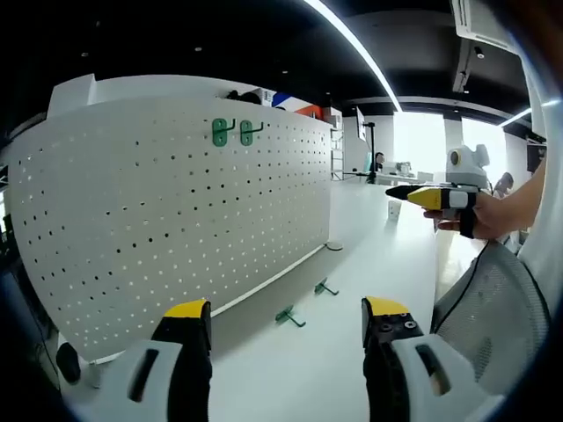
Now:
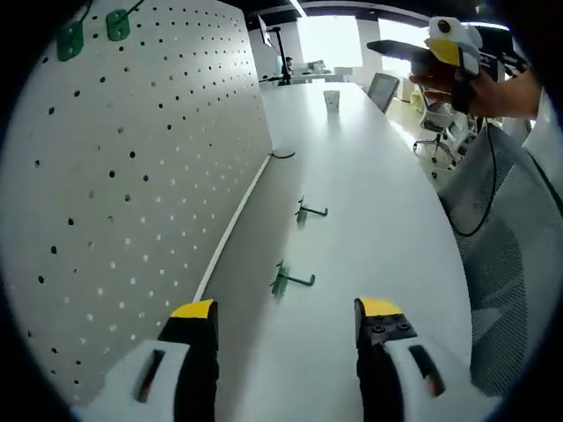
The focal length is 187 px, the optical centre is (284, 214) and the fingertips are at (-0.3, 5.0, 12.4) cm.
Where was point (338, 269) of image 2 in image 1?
[323, 326]
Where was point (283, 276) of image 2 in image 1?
[287, 314]
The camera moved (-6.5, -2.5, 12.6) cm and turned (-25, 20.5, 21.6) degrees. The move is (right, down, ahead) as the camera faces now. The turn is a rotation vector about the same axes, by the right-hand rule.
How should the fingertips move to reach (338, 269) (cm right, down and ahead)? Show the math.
In image 1: (323, 326)
Lens distortion: too large to triangulate
Depth: about 20.8 cm
Right of the camera: about 6.4 cm
Down from the camera: about 6.5 cm
Offset = (right, down, depth) - fingertips = (6.4, 6.5, 20.8) - (-0.3, 5.0, 12.4) = (6.7, 1.5, 8.4) cm
Would closing now pinch that exact spot? no
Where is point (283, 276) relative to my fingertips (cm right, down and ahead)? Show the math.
In image 1: (287, 314)
Lens distortion: too large to triangulate
Depth: about 20.8 cm
Right of the camera: about -0.1 cm
Down from the camera: about 7.1 cm
Offset = (right, down, depth) - fingertips = (-0.1, 7.1, 20.8) - (-0.3, 5.0, 12.4) = (0.2, 2.1, 8.4) cm
Would closing now pinch that exact spot? no
